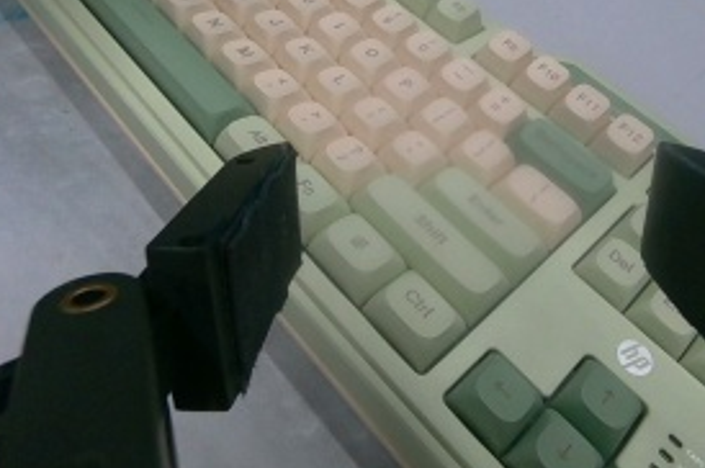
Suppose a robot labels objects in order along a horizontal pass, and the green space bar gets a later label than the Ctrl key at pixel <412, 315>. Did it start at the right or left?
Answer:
right
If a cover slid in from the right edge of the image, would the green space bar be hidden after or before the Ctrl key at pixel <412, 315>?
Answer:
after
